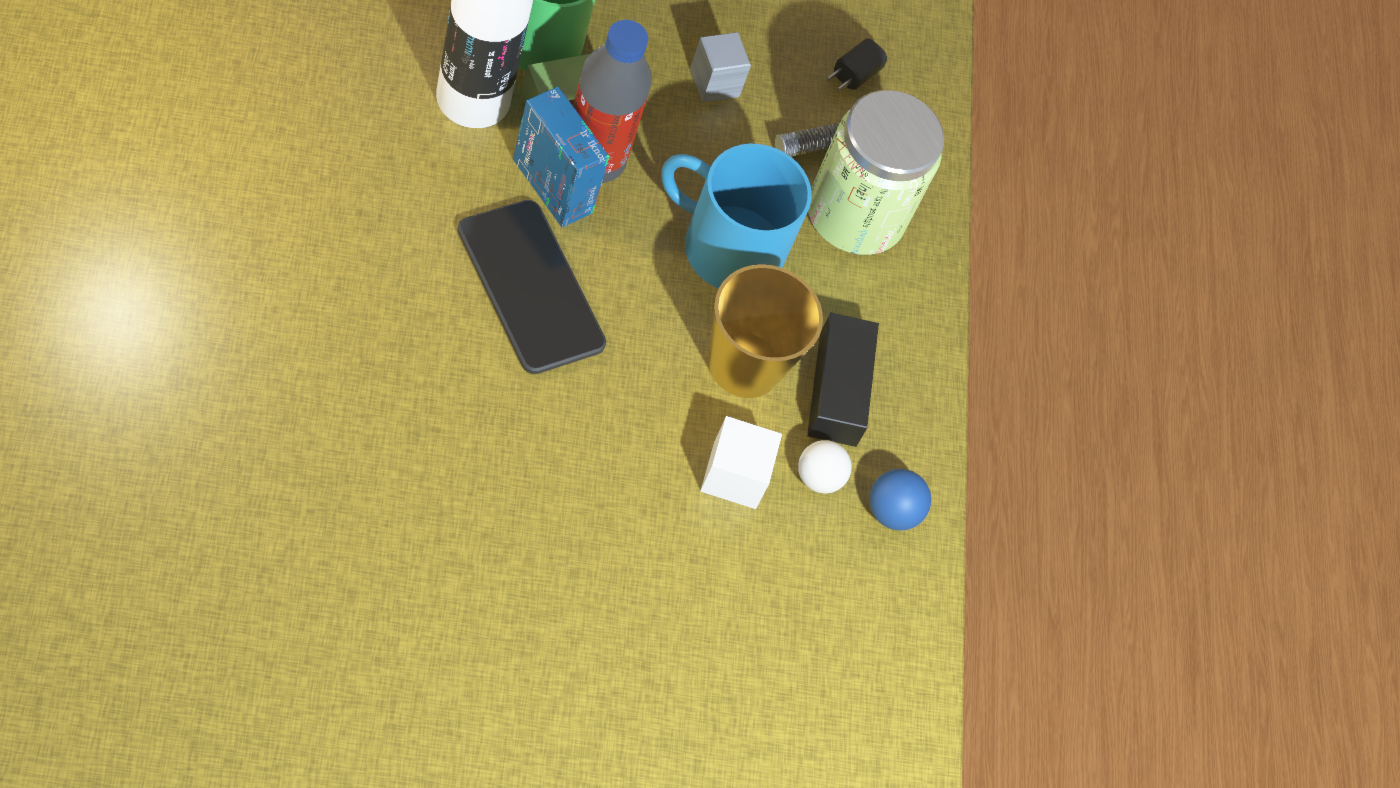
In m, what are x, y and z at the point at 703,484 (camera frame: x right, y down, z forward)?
(0.003, 0.067, 1.664)

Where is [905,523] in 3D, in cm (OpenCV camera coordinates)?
(15.2, 9.6, 166.2)

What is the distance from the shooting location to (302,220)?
5.621 feet

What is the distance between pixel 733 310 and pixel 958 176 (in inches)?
10.50

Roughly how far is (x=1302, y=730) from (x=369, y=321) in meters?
1.34

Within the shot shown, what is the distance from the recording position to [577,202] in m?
1.73

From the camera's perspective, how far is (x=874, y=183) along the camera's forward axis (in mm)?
1710

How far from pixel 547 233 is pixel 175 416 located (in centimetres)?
32.1

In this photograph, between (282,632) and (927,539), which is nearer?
(282,632)

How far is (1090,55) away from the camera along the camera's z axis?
9.662 feet

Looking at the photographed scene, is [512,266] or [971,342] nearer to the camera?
[512,266]

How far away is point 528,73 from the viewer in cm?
177.4

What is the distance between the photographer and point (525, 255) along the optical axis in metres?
1.73

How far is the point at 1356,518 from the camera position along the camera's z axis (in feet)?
8.82

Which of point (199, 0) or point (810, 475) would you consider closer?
point (810, 475)

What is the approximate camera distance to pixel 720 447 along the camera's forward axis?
5.394 feet

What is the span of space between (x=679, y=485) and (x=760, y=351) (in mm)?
135

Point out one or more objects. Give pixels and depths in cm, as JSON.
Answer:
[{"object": "mug", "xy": [748, 199], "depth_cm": 178.4}, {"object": "plug", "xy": [859, 64], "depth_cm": 186.0}]
